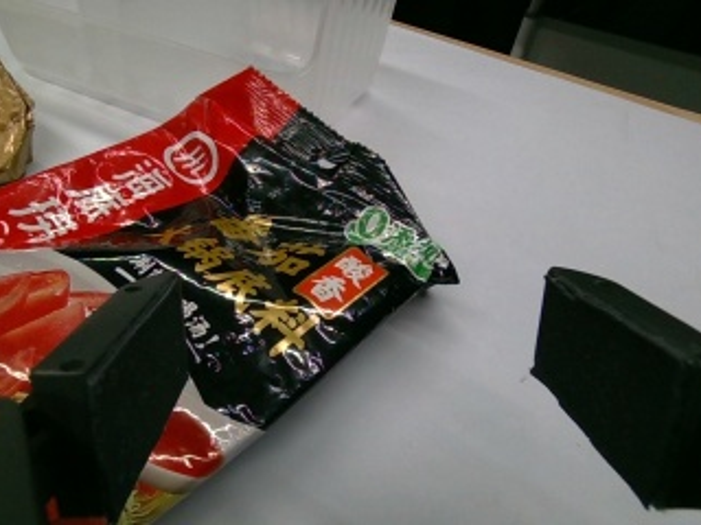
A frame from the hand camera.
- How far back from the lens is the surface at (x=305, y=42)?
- 0.227 m.
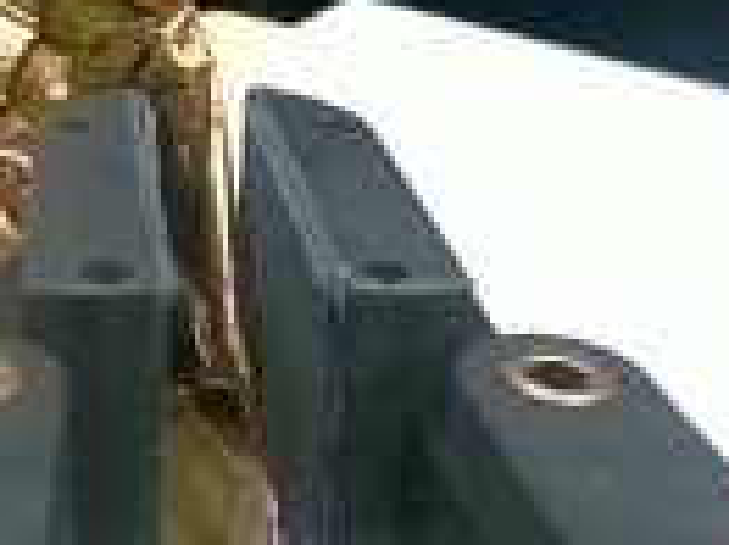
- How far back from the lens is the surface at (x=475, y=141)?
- 0.451 m.
